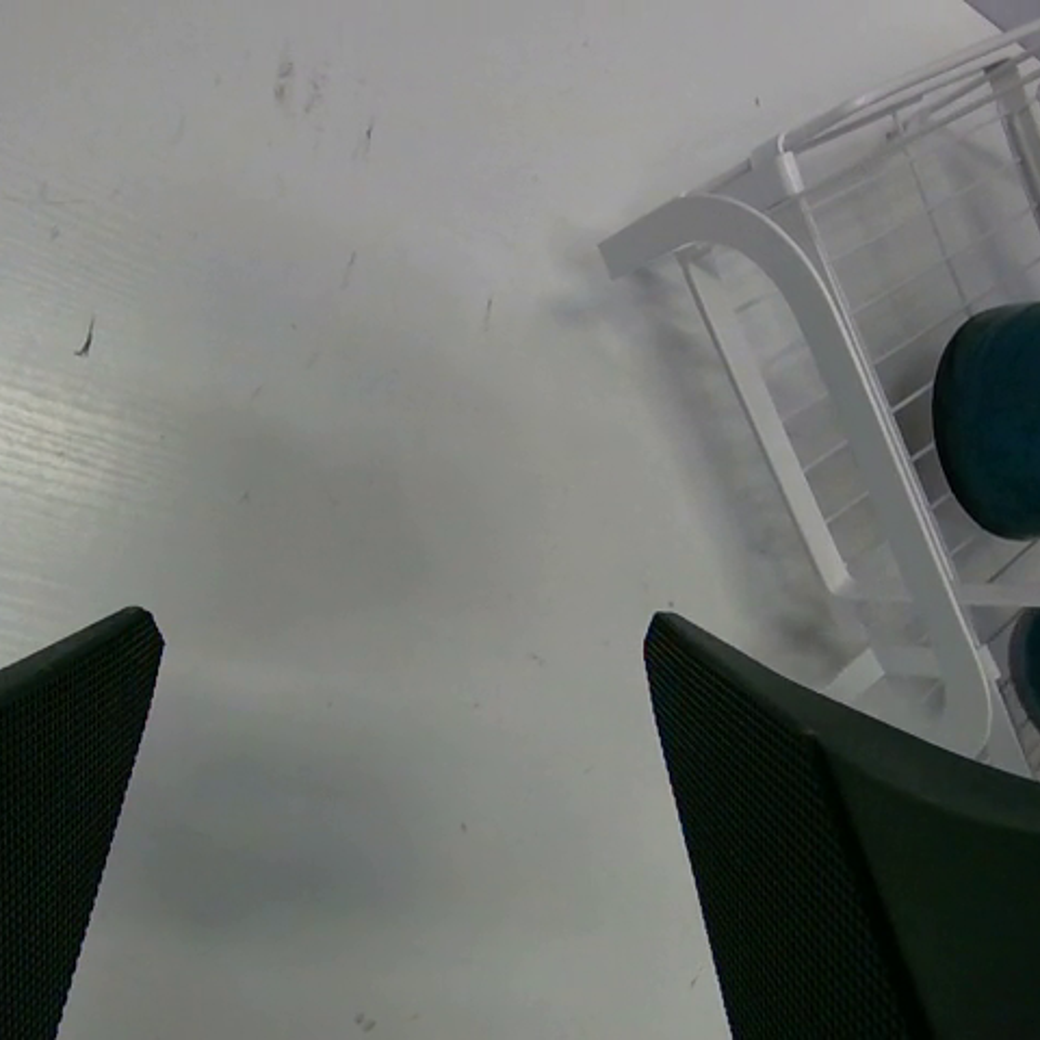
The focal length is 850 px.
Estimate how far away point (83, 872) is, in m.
0.12
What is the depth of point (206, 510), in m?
0.32
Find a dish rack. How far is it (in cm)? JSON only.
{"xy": [928, 204], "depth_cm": 49.4}
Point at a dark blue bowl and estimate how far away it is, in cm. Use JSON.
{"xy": [1030, 434], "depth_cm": 39.2}
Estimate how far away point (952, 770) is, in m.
0.08
